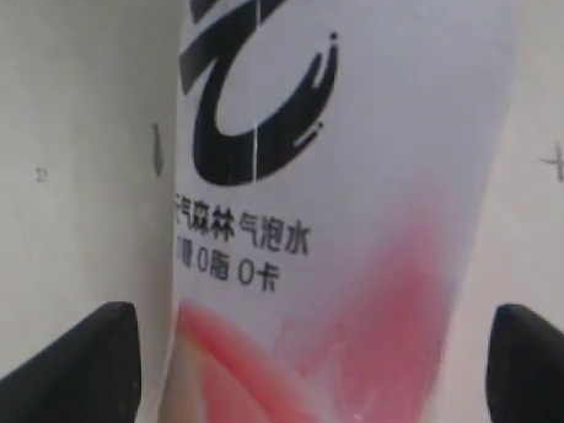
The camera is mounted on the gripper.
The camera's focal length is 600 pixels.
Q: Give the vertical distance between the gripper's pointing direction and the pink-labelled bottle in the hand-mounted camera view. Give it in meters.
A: Move 0.060 m up.
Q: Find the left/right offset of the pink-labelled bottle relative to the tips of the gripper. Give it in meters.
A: I'd say 0.007 m right.
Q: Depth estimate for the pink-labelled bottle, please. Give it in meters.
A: 0.097 m.
